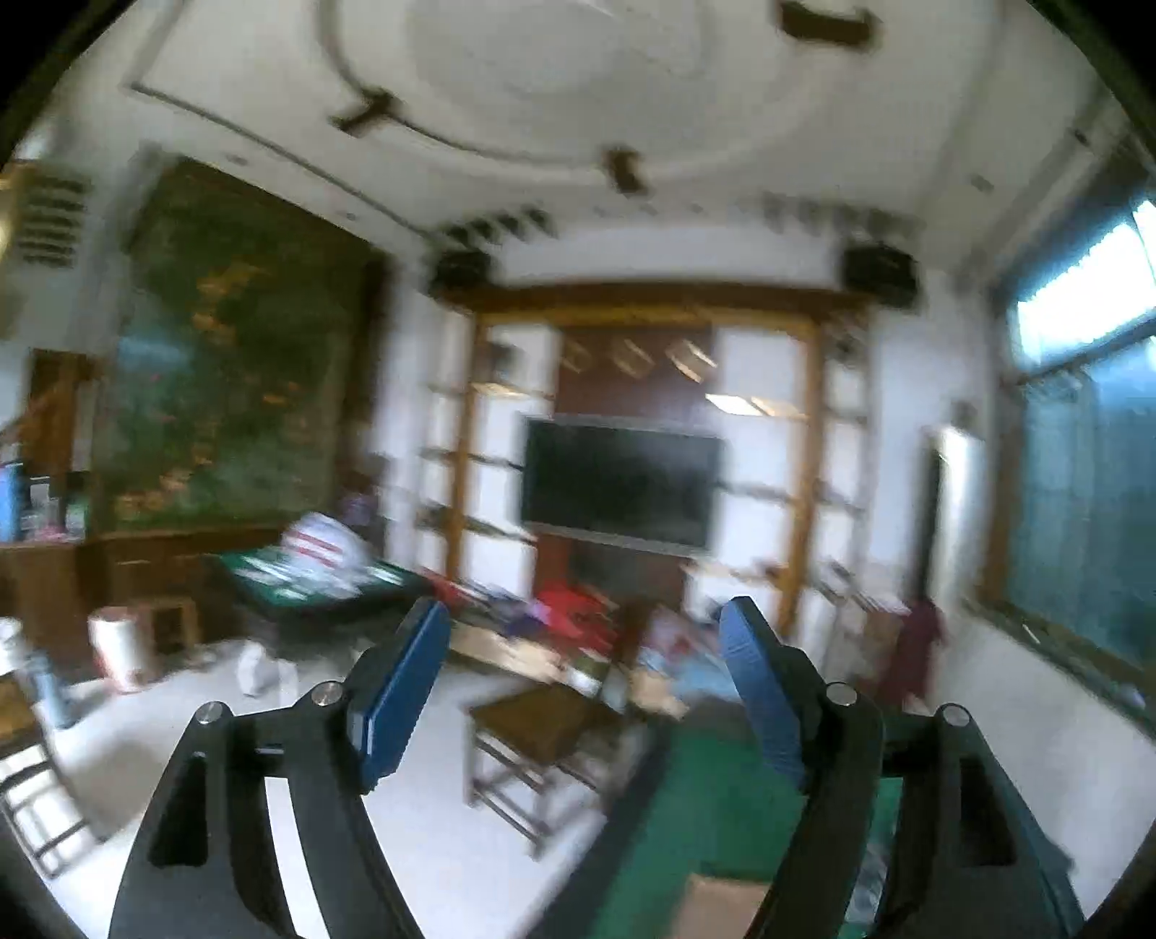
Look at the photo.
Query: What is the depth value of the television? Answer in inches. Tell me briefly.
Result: Roughly 92.8 inches.
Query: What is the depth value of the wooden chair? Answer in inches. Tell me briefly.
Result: Roughly 45.3 inches.
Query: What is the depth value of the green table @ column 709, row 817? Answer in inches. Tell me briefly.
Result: Roughly 20.6 inches.
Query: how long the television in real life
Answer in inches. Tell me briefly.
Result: That's around 43.5 inches.
